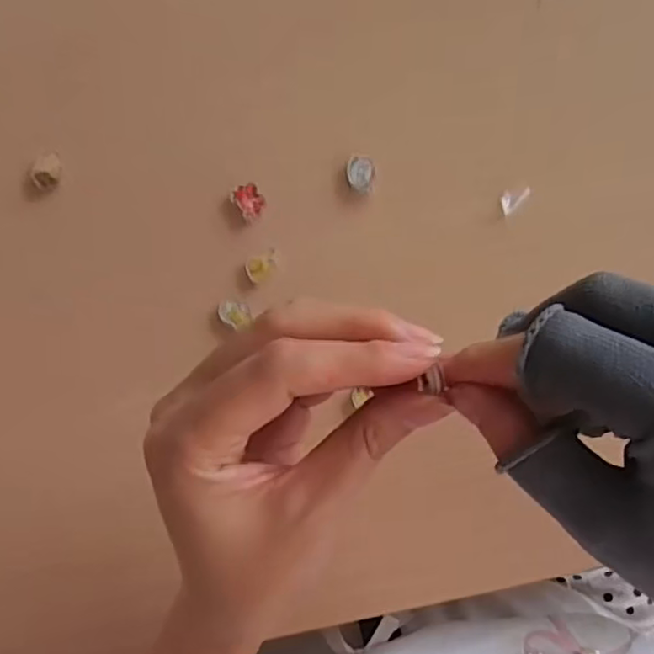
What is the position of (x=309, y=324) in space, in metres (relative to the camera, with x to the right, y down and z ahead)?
(-0.004, 0.001, 0.196)

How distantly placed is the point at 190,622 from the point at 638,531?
15.5 cm

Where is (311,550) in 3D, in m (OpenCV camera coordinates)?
(-0.005, 0.073, 0.202)

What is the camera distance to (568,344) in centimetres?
16.4

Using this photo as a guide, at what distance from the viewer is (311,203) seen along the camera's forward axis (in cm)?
30.8

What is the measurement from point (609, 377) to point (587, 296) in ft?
0.092

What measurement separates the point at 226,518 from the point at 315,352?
0.060 meters

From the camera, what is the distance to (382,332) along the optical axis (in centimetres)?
19.6

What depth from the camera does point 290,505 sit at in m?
0.198

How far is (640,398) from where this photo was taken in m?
0.151

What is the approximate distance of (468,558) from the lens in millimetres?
286

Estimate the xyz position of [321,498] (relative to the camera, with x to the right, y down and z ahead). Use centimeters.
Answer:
(-0.1, 5.4, 19.8)

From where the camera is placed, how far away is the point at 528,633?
1.045 ft

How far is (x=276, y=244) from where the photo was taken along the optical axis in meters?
0.305

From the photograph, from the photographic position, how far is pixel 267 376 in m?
0.183
